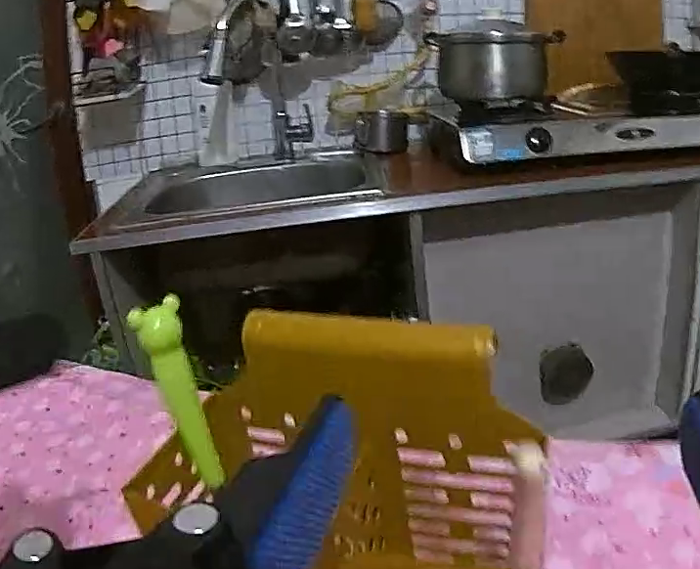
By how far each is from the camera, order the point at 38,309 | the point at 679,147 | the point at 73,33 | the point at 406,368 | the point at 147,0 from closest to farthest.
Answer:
the point at 406,368
the point at 679,147
the point at 147,0
the point at 73,33
the point at 38,309

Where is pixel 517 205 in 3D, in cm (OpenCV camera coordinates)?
(30.7, -14.5, 107.2)

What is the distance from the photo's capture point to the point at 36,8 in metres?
1.353

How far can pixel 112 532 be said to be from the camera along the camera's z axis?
0.353 meters

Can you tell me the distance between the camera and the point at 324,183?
1.178 m

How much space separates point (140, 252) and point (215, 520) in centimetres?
107.2

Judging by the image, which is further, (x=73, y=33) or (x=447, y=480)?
(x=73, y=33)

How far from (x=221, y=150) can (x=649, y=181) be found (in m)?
0.996

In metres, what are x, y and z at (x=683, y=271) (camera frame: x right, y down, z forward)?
(0.700, -0.021, 1.135)

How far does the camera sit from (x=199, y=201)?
3.833 ft

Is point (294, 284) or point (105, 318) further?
point (105, 318)

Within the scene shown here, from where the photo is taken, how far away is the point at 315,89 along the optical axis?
1435 mm

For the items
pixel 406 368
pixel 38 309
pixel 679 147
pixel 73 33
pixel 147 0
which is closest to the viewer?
pixel 406 368

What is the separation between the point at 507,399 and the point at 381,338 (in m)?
1.089

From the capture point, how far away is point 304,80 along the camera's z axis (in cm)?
142.5

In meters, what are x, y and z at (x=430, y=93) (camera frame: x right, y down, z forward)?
(0.193, -0.484, 1.471)

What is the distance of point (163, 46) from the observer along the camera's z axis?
55.50 inches

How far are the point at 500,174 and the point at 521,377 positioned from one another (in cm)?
44.4

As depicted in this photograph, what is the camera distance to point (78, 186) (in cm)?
153.1

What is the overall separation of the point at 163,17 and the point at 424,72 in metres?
0.671

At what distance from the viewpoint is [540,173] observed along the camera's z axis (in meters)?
1.043

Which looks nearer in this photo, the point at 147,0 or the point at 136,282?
the point at 136,282

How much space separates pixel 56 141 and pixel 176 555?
5.464 feet
